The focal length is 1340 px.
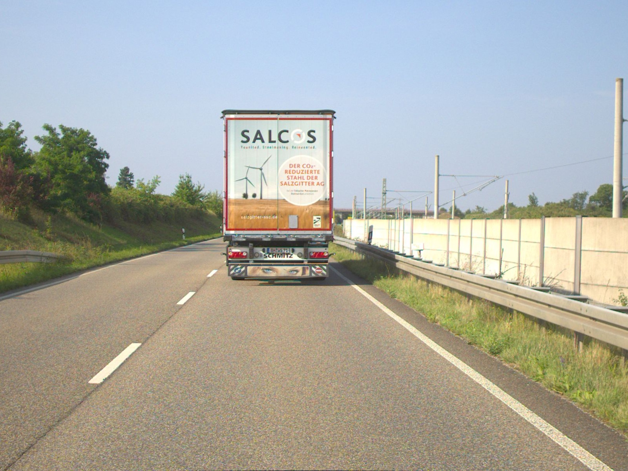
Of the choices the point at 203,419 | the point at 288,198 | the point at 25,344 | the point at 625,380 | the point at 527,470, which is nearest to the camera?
the point at 527,470

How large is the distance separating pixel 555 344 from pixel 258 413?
5.19 m

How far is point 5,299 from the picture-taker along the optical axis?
25.7 meters

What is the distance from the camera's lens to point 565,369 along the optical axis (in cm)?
1250

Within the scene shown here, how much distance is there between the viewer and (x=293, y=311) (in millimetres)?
22906

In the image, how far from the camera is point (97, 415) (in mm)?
10560

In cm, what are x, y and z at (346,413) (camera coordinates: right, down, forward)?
(26, 141, 1079)

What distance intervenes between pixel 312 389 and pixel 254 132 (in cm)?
1839

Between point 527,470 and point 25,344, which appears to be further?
point 25,344

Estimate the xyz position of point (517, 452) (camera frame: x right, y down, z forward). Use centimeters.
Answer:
(136, 144, 902)

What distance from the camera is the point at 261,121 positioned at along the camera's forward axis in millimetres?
30210

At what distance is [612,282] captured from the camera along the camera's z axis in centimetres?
3986

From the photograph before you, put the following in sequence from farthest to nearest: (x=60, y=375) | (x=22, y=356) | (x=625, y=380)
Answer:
(x=22, y=356) → (x=60, y=375) → (x=625, y=380)

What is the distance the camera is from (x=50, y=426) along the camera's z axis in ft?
32.6

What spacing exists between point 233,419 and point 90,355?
533cm

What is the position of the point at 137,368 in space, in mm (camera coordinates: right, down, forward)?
(-1822, 1373, 13916)

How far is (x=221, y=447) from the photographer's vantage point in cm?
911

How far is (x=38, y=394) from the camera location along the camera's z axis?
11809 mm

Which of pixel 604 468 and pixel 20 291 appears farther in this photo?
pixel 20 291

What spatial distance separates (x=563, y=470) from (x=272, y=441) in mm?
2065

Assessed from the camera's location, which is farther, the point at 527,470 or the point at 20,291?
the point at 20,291

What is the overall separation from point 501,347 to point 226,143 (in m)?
15.9

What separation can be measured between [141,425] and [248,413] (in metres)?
1.03
